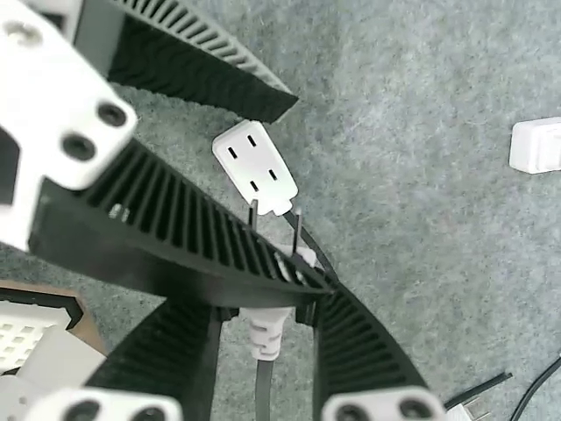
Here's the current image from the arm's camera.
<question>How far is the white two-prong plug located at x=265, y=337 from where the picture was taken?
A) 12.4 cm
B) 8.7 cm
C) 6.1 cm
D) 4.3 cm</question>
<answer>A) 12.4 cm</answer>
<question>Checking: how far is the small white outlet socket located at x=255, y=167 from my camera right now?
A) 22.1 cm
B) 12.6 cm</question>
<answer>A) 22.1 cm</answer>
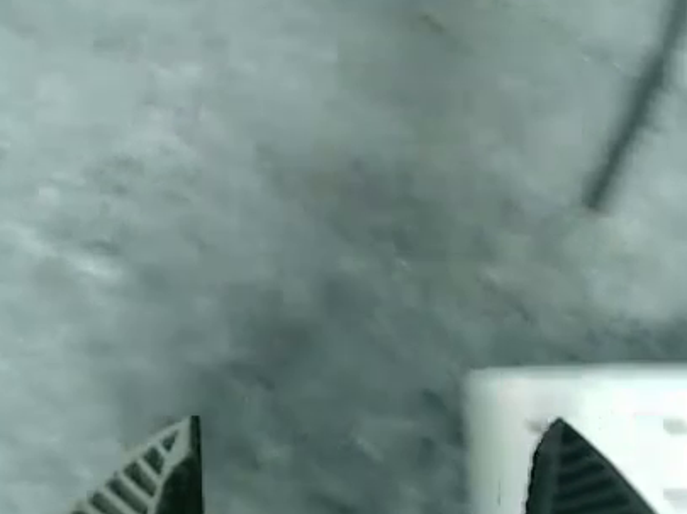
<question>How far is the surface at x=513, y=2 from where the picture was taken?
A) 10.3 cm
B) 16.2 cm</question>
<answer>B) 16.2 cm</answer>
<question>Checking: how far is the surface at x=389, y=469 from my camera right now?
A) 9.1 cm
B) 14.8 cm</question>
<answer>B) 14.8 cm</answer>
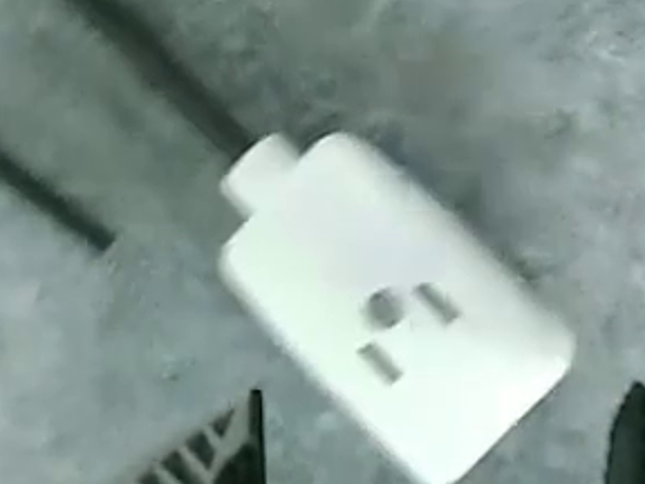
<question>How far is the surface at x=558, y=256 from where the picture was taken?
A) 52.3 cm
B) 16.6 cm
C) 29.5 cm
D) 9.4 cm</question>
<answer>B) 16.6 cm</answer>
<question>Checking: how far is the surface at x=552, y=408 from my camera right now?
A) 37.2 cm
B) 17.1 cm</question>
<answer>B) 17.1 cm</answer>
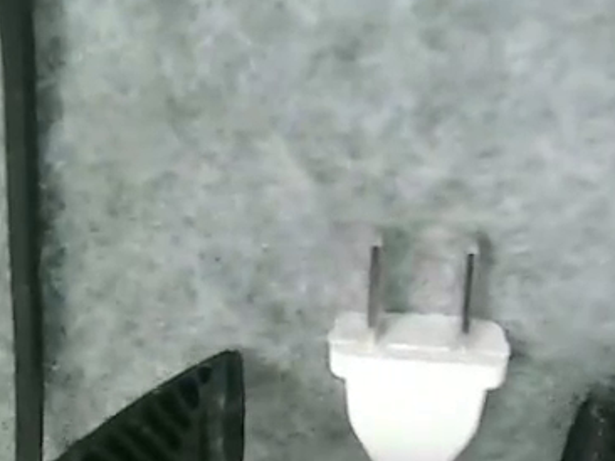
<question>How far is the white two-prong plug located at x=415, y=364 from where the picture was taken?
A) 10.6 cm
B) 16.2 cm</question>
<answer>A) 10.6 cm</answer>
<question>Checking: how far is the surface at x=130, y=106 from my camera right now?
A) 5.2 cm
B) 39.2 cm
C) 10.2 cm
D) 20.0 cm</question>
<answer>C) 10.2 cm</answer>
